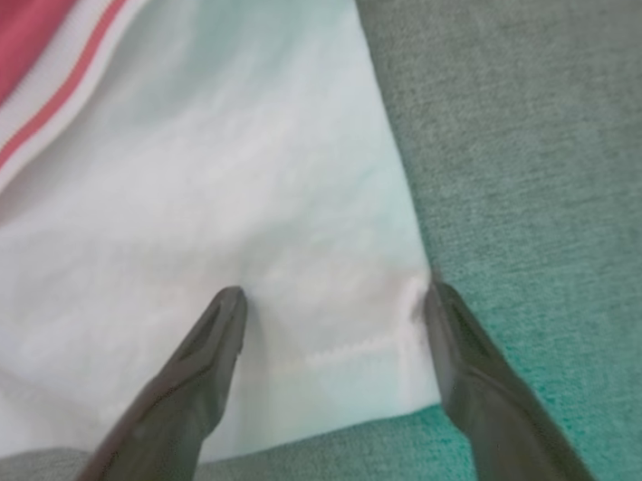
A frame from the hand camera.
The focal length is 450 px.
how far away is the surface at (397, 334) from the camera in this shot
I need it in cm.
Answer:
I'd estimate 10.1 cm.
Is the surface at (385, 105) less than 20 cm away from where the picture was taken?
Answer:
yes
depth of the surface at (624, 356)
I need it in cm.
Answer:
It's 9.3 cm away.
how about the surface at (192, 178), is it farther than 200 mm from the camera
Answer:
no
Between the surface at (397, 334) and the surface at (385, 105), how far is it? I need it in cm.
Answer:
Around 5.3 cm.
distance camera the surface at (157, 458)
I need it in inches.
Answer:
Approximately 2.6 in.
